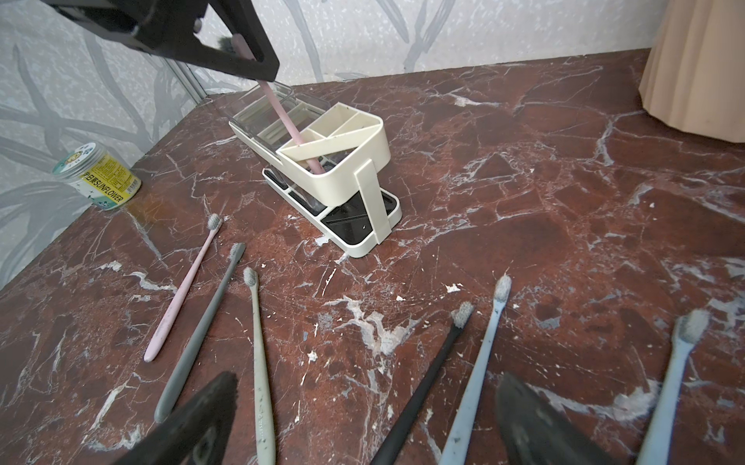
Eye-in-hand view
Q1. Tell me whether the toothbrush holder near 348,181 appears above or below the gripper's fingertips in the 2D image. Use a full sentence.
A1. The toothbrush holder near 348,181 appears above the gripper's fingertips in the 2D image.

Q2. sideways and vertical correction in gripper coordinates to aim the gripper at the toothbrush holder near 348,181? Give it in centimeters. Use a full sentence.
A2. In the end effector's frame, pointing the fingers straight at the toothbrush holder near 348,181 calls for a shift of 1.5 centimeters to the left and 2.6 centimeters up.

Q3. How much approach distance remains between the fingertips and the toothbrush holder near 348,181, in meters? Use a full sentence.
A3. The gripper's remaining advance to be level with the toothbrush holder near 348,181 is 0.154 meters.

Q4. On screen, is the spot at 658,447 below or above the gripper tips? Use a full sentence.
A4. In the photo, the spot at 658,447 is below the gripper tips.

